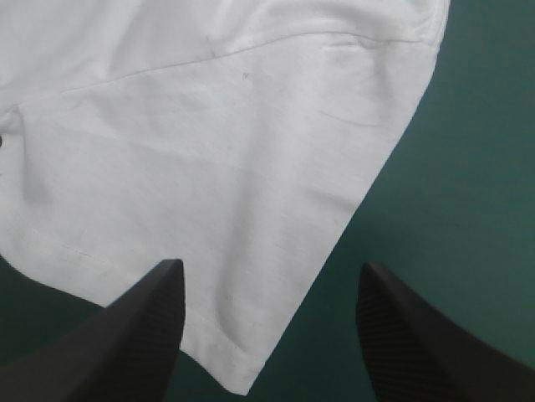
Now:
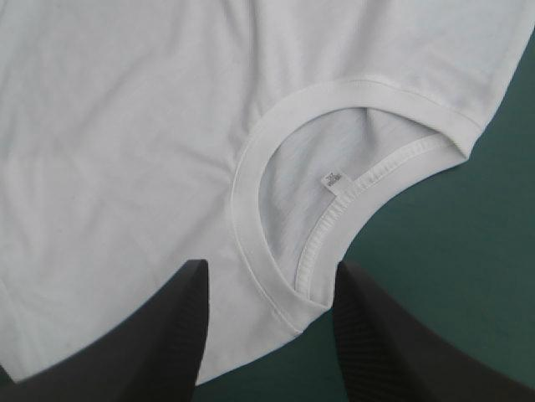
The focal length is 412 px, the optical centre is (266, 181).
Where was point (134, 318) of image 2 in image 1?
on the gripper
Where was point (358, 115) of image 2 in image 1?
out of view
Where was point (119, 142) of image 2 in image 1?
out of view
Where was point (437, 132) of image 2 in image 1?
out of view
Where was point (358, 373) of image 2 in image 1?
on the gripper
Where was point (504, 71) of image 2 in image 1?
out of view
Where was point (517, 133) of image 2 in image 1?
out of view
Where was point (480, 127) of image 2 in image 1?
out of view
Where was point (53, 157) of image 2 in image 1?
out of view
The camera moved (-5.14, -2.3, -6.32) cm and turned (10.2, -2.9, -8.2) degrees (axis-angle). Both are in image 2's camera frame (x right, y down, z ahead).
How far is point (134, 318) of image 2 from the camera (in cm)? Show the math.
In image 1: it moves with the camera, so can't triangulate
Depth ≈ 8.6 cm
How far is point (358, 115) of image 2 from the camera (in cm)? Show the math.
In image 1: out of view, so can't triangulate
Depth ≈ 28.7 cm
